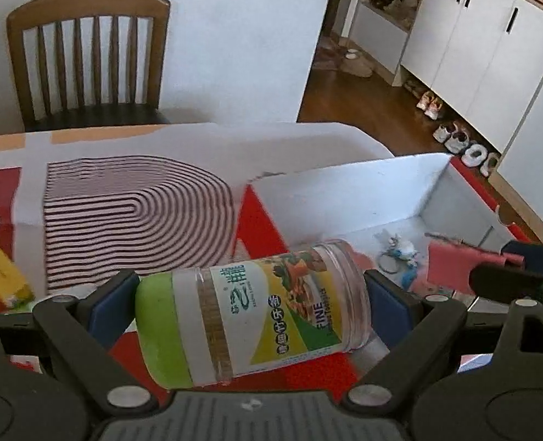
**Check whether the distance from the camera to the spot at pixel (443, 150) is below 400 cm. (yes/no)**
yes

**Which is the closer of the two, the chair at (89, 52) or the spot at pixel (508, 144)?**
Should be the chair at (89, 52).

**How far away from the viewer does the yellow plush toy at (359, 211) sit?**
No yellow plush toy in view, so I can't say.

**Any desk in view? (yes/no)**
yes

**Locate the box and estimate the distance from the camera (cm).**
(364, 190), 44.3 cm

